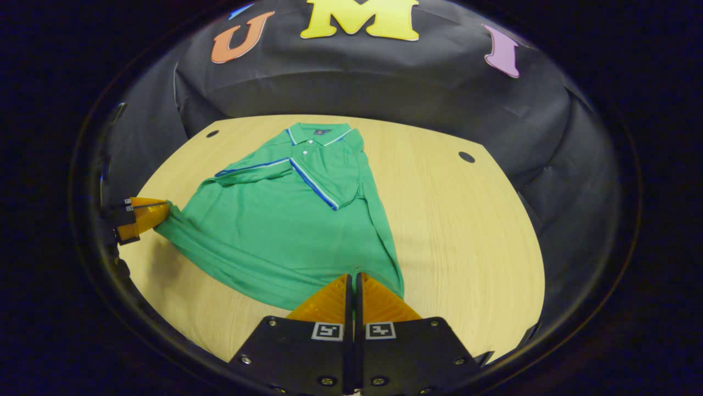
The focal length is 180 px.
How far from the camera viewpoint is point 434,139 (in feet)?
1.517

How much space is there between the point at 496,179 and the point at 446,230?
0.291 meters

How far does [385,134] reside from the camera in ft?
1.480

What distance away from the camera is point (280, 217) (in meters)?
0.252

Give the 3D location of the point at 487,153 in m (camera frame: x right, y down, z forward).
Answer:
(0.468, -0.192, 0.452)

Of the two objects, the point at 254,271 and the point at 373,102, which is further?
the point at 373,102

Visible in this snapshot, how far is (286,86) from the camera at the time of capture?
1.437 ft

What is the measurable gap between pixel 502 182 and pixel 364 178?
0.399m

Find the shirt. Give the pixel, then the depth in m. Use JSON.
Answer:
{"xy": [285, 220], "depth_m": 0.250}

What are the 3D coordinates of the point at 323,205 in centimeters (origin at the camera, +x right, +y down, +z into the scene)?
(-4.5, 0.6, 27.2)

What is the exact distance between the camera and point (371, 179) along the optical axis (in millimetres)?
309

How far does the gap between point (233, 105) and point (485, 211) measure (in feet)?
2.997

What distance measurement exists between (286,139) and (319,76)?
10.97 inches

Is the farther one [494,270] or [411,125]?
[411,125]

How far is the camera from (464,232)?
25.1cm

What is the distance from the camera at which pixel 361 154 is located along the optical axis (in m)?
0.356

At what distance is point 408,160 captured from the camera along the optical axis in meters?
0.373

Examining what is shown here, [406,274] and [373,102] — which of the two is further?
[373,102]
